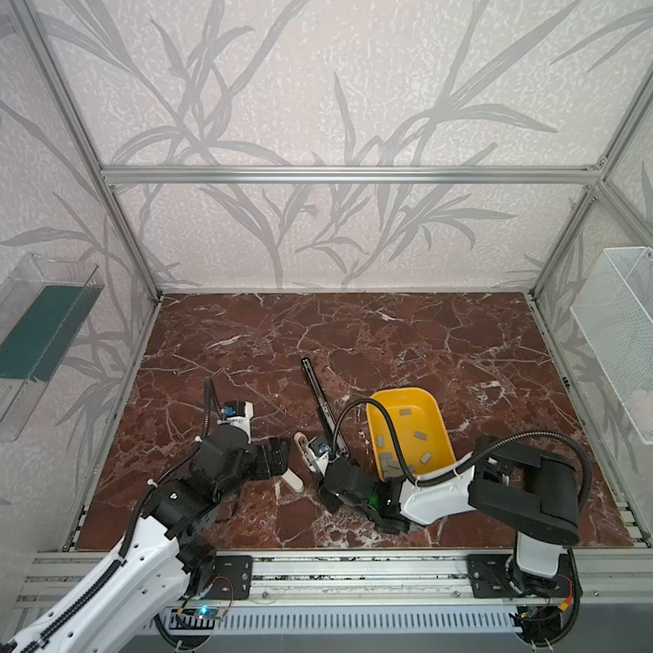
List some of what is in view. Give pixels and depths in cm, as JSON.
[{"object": "green circuit board left base", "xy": [207, 612], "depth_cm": 71.9}, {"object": "aluminium frame back crossbar", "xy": [315, 174], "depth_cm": 98.2}]
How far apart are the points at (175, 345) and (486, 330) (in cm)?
88.0
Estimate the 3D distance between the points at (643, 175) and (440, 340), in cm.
58.0
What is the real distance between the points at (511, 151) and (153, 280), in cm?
103.8
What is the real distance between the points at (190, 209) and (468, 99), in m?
0.71
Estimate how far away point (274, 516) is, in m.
0.83
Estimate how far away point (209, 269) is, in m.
1.22
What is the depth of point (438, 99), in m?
0.86
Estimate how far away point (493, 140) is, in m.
0.93
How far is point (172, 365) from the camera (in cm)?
106.7
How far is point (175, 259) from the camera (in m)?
1.18
